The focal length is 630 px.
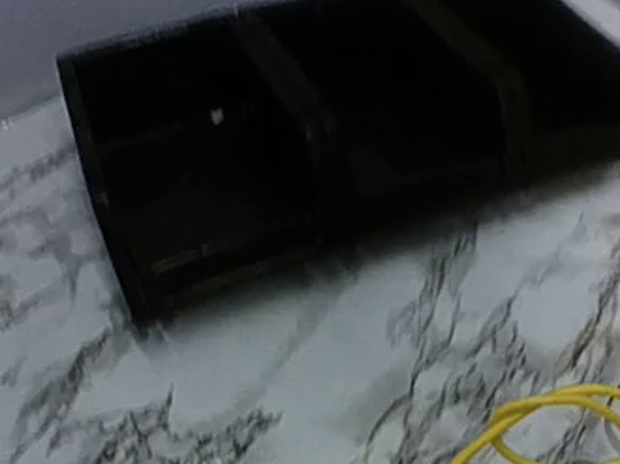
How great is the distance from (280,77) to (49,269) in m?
0.177

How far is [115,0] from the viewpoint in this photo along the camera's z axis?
1.601 ft

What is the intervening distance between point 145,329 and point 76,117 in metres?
0.123

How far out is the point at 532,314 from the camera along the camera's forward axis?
1.139 ft

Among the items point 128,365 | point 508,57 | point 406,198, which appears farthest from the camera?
point 508,57

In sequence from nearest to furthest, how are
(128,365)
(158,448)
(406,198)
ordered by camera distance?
(158,448)
(128,365)
(406,198)

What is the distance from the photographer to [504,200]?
0.406m

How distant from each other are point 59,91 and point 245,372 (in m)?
0.299

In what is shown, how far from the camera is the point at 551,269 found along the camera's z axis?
1.211 ft

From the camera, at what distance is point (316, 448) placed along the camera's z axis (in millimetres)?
295

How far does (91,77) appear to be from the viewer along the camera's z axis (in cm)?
38.2

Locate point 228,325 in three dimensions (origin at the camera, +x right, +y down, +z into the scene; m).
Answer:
(-0.045, 0.050, 0.340)

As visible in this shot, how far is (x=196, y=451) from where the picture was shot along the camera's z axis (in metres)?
0.292

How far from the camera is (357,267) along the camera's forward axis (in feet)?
1.201

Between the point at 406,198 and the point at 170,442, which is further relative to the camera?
the point at 406,198

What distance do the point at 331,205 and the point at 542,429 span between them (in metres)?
0.160

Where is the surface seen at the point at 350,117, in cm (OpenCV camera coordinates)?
(2.8, -8.2, 44.9)

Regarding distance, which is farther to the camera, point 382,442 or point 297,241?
point 297,241

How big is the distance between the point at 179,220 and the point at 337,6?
0.184 m

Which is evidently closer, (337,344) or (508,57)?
(337,344)

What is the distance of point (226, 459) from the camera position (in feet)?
0.953

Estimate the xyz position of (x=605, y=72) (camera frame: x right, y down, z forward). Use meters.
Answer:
(0.209, -0.122, 0.416)

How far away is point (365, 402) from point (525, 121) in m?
0.192
